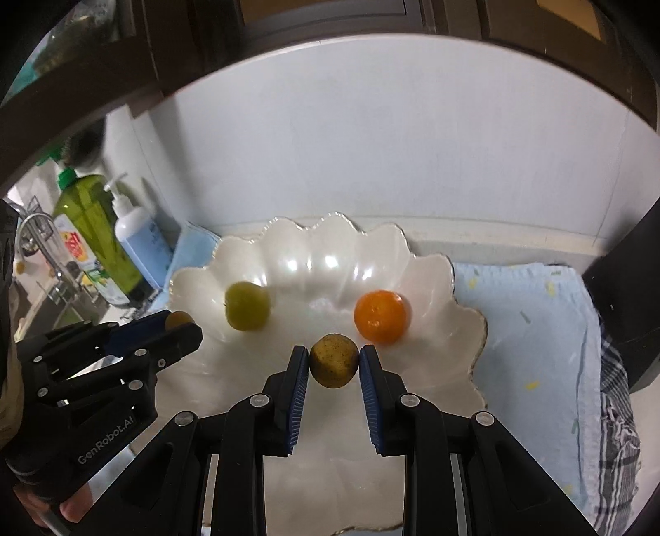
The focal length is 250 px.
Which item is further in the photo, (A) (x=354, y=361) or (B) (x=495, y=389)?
(B) (x=495, y=389)

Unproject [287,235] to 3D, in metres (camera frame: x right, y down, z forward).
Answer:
(-0.049, -0.051, 0.263)

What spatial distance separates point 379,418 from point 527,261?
27.6cm

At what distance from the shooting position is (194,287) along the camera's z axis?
23.7cm

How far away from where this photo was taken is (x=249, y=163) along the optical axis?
0.770 ft

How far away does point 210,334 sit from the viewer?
0.772ft

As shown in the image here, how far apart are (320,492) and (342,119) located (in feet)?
0.935

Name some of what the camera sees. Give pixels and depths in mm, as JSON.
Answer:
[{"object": "yellowish speckled fruit", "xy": [334, 361], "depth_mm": 113}]

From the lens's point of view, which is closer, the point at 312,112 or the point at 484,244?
the point at 312,112

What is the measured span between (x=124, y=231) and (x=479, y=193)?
0.418 m

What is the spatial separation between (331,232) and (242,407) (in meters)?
0.208

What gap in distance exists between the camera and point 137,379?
0.083 metres

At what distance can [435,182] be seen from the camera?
217 mm

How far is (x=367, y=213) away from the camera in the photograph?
10.24 inches

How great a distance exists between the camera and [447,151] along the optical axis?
191mm

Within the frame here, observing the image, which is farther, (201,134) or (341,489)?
(201,134)

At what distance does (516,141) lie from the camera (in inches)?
6.33

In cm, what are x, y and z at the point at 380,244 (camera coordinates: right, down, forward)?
(4.3, -3.6, 23.1)
